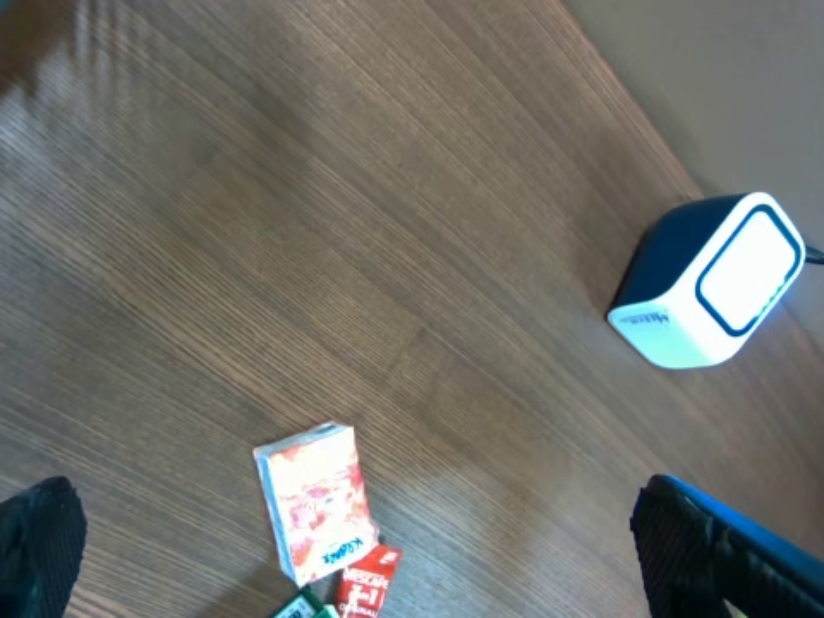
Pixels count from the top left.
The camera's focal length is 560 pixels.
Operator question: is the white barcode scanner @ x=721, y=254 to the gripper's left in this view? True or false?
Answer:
false
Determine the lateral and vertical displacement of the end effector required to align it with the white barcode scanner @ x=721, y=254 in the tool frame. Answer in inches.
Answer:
10.0 in right and 2.5 in down
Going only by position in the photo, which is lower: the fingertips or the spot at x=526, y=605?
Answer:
the spot at x=526, y=605
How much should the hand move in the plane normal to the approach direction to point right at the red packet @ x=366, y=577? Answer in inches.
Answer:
0.1 in right and 8.6 in down
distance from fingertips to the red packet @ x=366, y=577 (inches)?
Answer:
10.6 in
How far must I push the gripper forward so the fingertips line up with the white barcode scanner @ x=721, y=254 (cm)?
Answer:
29.8 cm
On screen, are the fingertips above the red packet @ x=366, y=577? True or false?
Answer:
true
